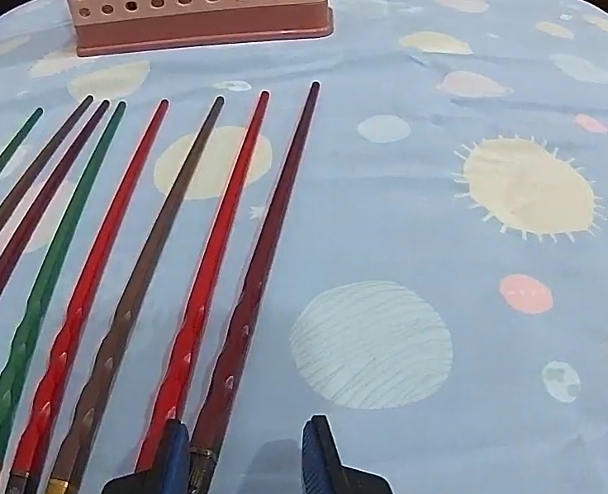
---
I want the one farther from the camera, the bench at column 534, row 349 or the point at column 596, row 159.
The point at column 596, row 159.
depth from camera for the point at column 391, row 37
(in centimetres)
31.6 cm.
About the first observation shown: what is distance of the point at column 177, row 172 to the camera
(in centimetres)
21.7 cm.
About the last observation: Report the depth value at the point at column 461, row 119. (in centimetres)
24.0 cm.
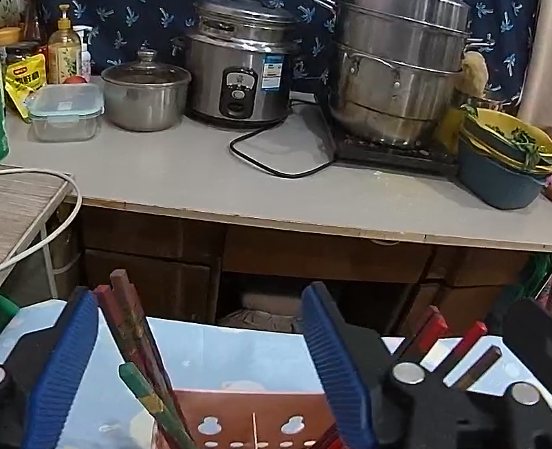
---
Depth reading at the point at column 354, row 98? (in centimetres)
80.1 cm.
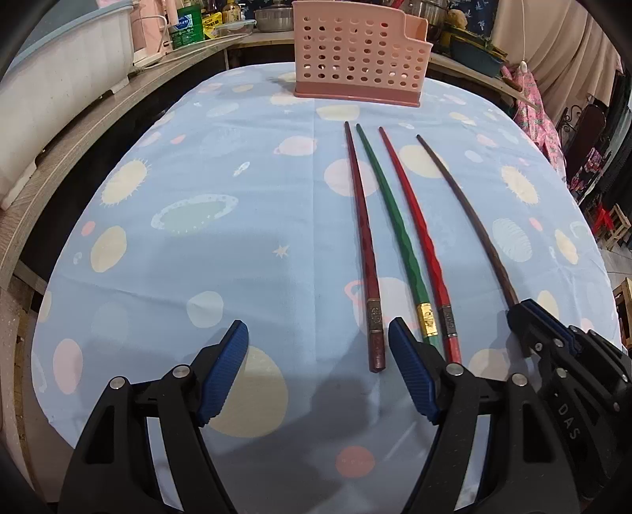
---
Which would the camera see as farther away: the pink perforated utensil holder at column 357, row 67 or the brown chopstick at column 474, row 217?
The pink perforated utensil holder.
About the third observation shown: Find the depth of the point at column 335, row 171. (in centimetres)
19.2 cm.
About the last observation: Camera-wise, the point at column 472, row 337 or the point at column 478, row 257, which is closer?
The point at column 472, row 337.
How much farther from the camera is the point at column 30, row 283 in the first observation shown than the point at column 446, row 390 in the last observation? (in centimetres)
10.9 cm.
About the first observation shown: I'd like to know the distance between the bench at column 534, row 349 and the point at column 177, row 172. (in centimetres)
15.8 cm.
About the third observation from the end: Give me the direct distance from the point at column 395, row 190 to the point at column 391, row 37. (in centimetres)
16.4 cm.
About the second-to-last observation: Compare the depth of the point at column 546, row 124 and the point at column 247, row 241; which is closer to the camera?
The point at column 247, row 241.
